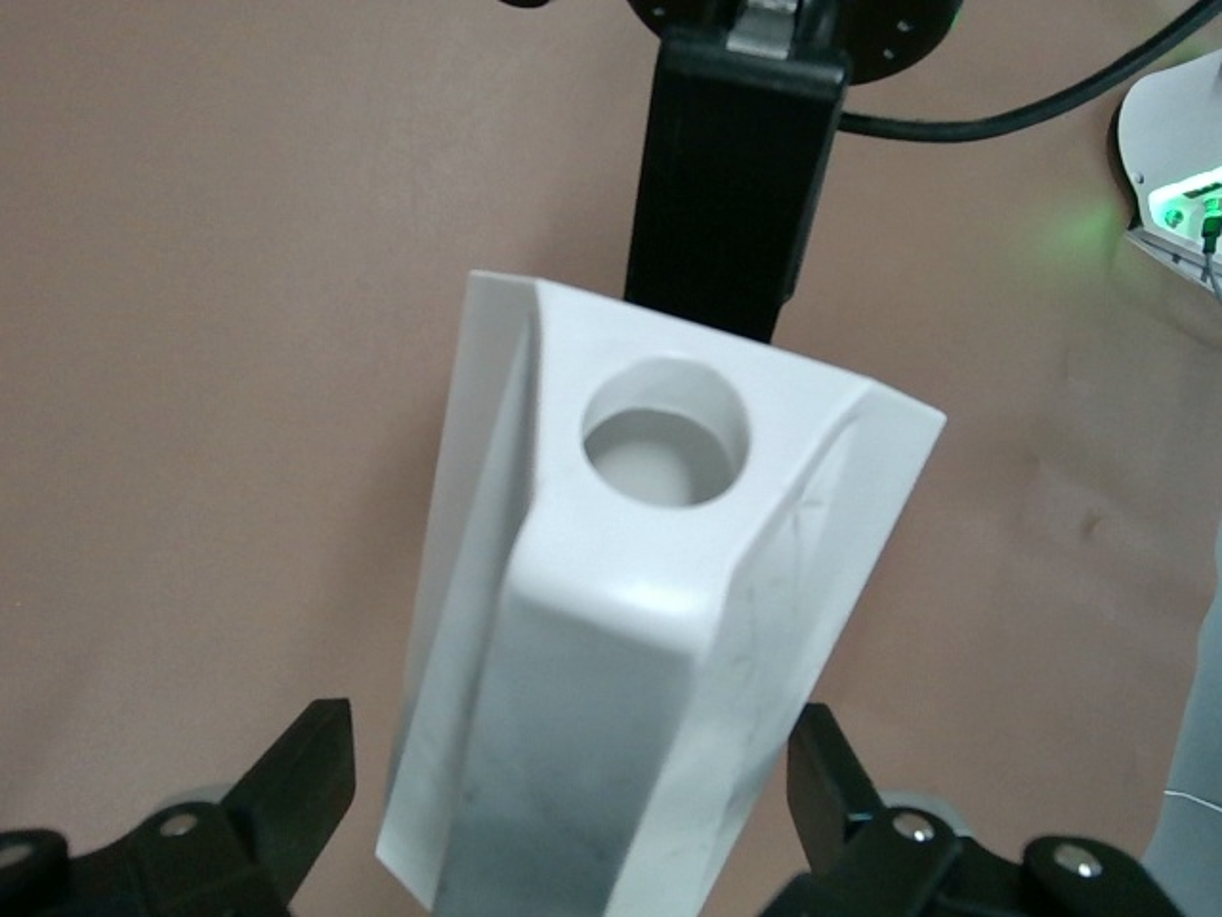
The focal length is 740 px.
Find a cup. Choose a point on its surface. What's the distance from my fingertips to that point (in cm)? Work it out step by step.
Where the fingertips would meet: at (570, 746), depth ≈ 16.4 cm
Cup: at (631, 650), depth ≈ 9.4 cm
Forward = object depth - fingertip depth = 9.4 - 16.4 = -7.0 cm
Right of the fingertips ≈ 1.2 cm
Down from the fingertips ≈ -3.9 cm
Distance = √(forward² + right² + down²) = √((-7.0)² + 1.2² + (-3.9)²) = 8.1 cm
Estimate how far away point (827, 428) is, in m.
0.110
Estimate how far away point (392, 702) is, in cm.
46.9
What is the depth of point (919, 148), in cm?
62.4
